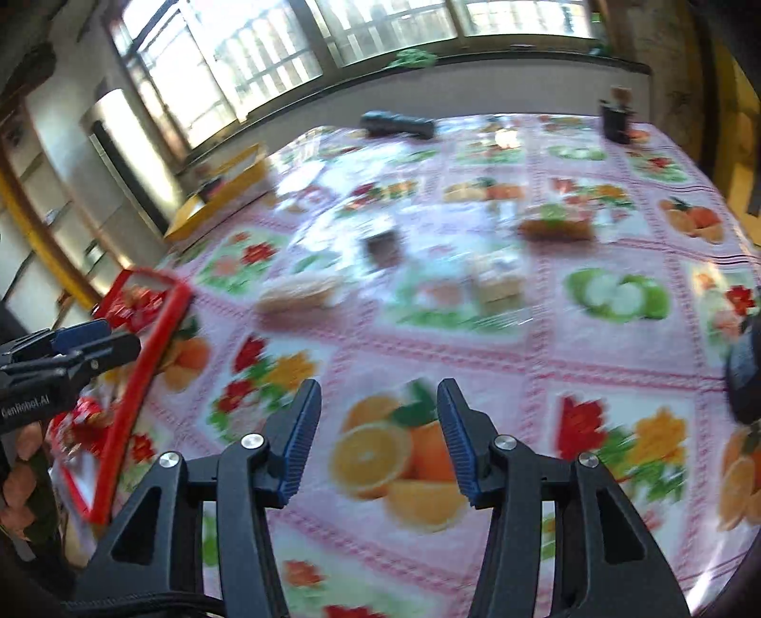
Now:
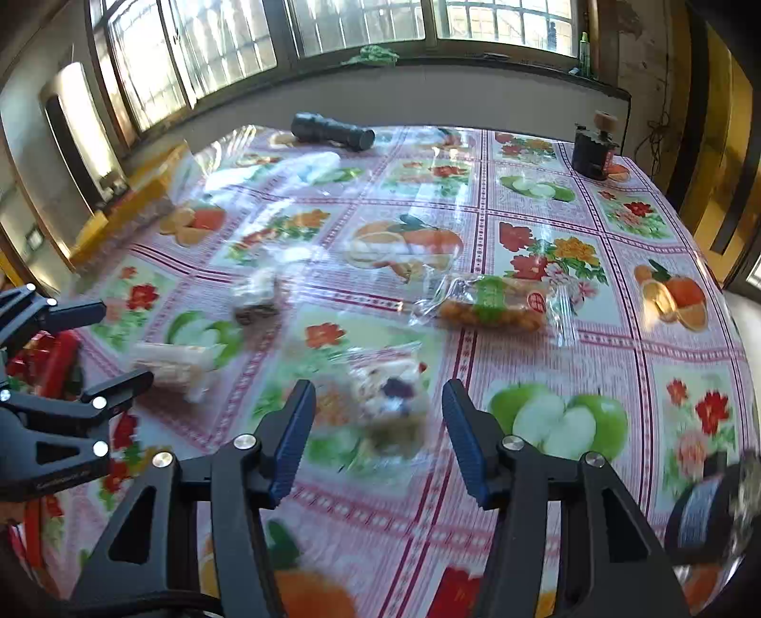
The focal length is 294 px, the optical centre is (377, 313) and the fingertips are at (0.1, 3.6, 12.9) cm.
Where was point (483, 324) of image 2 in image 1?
[550, 233]
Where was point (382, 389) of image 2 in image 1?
[493, 264]
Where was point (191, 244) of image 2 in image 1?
[298, 212]
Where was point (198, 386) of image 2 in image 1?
[338, 293]
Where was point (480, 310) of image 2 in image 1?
[546, 221]
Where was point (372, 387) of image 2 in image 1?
[486, 264]
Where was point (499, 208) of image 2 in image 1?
[548, 168]
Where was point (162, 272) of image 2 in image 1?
[277, 232]
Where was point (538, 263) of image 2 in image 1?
[582, 200]
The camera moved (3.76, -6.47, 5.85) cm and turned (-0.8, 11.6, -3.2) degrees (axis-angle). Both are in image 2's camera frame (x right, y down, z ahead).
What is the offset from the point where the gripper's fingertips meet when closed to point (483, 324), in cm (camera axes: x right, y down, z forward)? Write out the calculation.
Match in image 1: (550, 233)
Lens distortion: too large to triangulate
Depth ≈ 15.8 cm
Right of the camera ≈ 6.0 cm
Down from the camera ≈ 0.6 cm
From the fingertips = (right, down, depth) − fingertips = (6.0, 0.6, 15.8) − (0.1, 3.6, 12.9) = (5.9, -3.0, 2.9) cm
Between the fingers? no
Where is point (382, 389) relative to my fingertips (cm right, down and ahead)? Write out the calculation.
Match in image 1: (493, 264)
Lens distortion: small
With the camera's turn undone = (493, 264) rotated by (0.8, -11.6, 3.2) degrees = (431, 267)
Parallax in y = 267 − 389 = -122 px
Pixels from centre = 267 − 313 = -46 px
Depth = (focal length × move down − pixels from centre × move ahead) / parallax = (294 × (-6.47) − (-46) × 5.85) / (-122) = (-1902.18 − (-269.1)) / (-122) = -1633.08 / (-122) = 13.4 cm
Right of the camera = (x − centre x) × depth / focal length = (382 − 377) × 13.4 / 294 = 0.2 cm
Down from the camera = (y − centre y) × depth / focal length = (389 − 313) × 13.4 / 294 = 3.5 cm
From the fingertips = (right, down, depth) − fingertips = (0.2, 3.5, 13.4) − (0.1, 3.6, 12.9) = (0.1, -0.1, 0.5) cm
Between the fingers? yes
